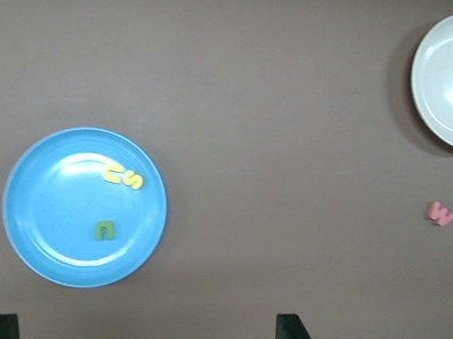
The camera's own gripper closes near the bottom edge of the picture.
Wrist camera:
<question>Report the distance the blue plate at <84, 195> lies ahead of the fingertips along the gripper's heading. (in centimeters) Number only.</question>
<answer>39.1</answer>
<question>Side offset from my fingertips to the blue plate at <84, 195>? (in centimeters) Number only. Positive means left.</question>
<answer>10.7</answer>
